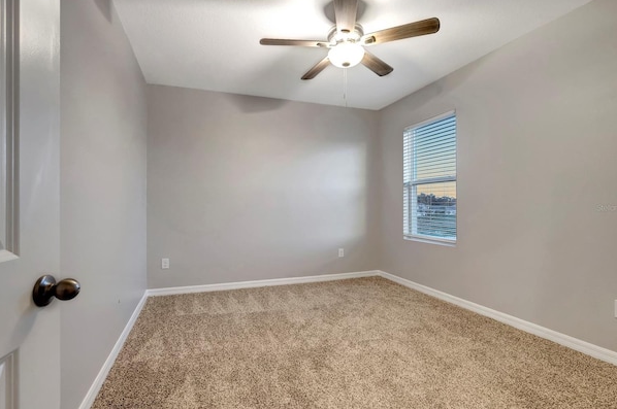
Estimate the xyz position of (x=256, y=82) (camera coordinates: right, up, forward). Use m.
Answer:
(-0.59, 1.36, 3.19)

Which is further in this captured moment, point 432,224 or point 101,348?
point 432,224

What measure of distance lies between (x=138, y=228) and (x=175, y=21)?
184 centimetres

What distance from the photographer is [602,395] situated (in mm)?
1575

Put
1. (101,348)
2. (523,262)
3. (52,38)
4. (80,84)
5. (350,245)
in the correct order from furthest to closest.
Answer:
1. (350,245)
2. (523,262)
3. (101,348)
4. (80,84)
5. (52,38)

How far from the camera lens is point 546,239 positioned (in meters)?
2.24

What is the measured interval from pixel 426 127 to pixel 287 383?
10.0ft

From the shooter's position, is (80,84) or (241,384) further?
(241,384)

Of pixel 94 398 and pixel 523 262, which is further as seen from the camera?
pixel 523 262

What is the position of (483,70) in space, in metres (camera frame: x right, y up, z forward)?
(1.63, 1.25, 2.69)

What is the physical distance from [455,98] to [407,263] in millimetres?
1977

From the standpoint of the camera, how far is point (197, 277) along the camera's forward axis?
11.0ft

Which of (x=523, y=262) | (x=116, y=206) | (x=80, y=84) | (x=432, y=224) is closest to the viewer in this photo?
(x=80, y=84)

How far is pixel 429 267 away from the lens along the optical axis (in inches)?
129

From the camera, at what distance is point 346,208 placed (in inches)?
158

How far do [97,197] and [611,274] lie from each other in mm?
3220

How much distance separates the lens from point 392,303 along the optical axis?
2988 millimetres

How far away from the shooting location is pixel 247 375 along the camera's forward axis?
66.9 inches

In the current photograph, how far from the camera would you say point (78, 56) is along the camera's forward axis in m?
1.33

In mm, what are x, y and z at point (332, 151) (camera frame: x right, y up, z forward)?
(333, 728, 3963)

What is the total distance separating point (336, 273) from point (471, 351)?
82.1 inches

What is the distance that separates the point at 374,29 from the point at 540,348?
2.70 metres

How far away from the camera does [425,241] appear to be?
338 centimetres
